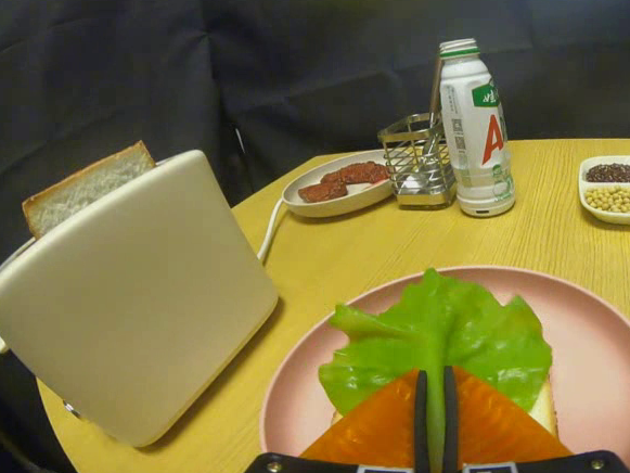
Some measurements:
- measured depth of the point at (473, 450): 3.0 in
- the pink plate at (602, 348) distance to camera: 5.3 in
- the point at (171, 289) depth (from camera): 9.5 in
- the point at (165, 129) depth (from camera): 37.4 in
- lens-to-point at (582, 384) distance: 5.1 in
